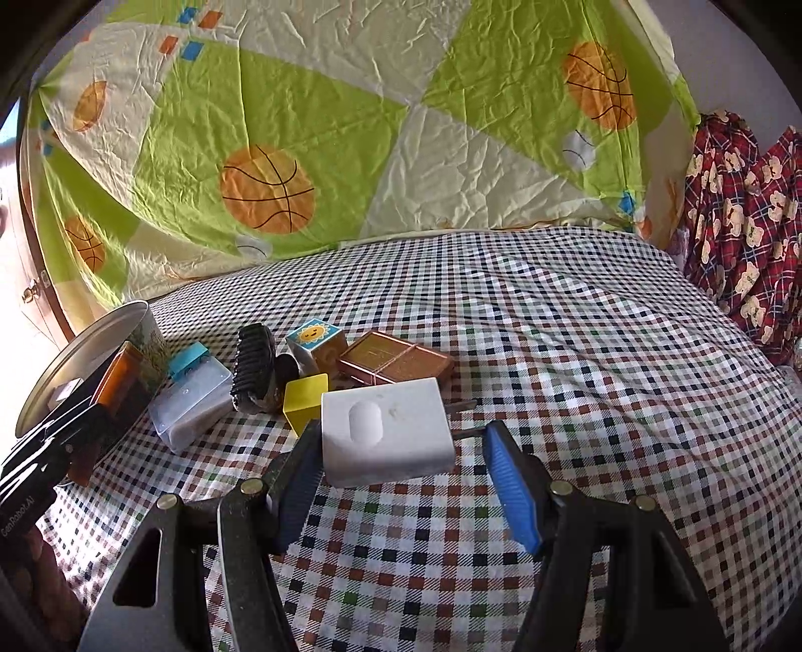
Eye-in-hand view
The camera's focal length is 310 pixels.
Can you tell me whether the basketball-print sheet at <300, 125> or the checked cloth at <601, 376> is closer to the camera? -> Between the basketball-print sheet at <300, 125> and the checked cloth at <601, 376>, the one that comes first in depth is the checked cloth.
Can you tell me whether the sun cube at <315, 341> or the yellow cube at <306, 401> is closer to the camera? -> Between the sun cube at <315, 341> and the yellow cube at <306, 401>, the one that comes first in depth is the yellow cube.
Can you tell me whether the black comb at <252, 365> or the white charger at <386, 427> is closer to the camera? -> Between the black comb at <252, 365> and the white charger at <386, 427>, the one that comes first in depth is the white charger.
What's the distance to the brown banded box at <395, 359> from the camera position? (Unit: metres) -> The brown banded box at <395, 359> sits 0.21 metres from the camera.
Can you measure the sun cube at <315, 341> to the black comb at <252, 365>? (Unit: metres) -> The estimated distance from the black comb at <252, 365> to the sun cube at <315, 341> is 0.05 metres.
